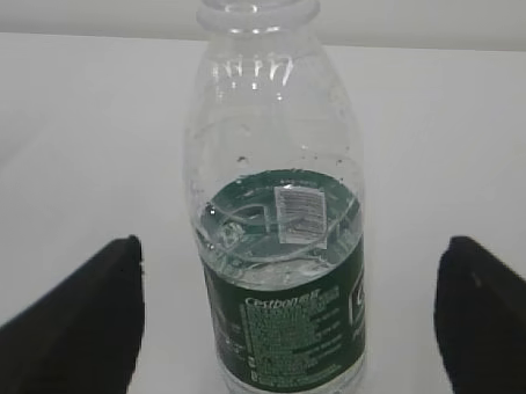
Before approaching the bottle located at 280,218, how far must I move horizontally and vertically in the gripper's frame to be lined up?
0.1 centimetres to the left and 2.3 centimetres down

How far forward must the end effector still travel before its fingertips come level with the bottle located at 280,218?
5.2 centimetres

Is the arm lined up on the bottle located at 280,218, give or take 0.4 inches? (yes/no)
No

